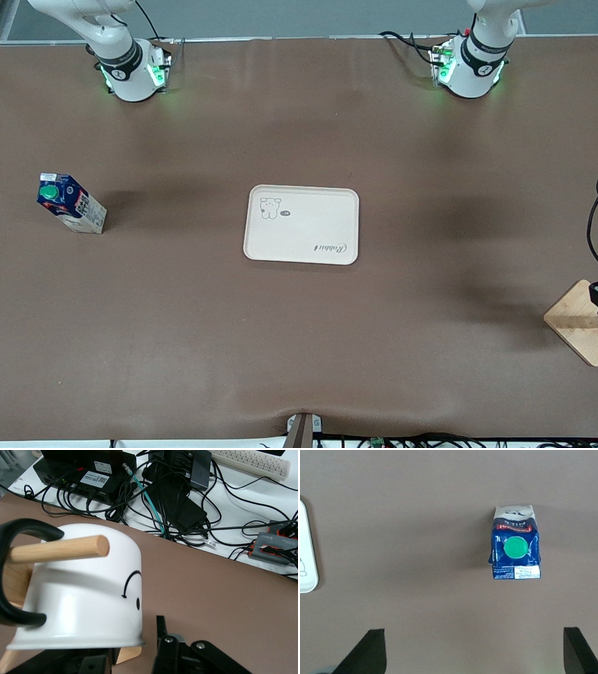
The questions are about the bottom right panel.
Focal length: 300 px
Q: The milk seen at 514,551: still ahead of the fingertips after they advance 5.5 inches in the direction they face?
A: yes
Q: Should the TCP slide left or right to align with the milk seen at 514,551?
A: right
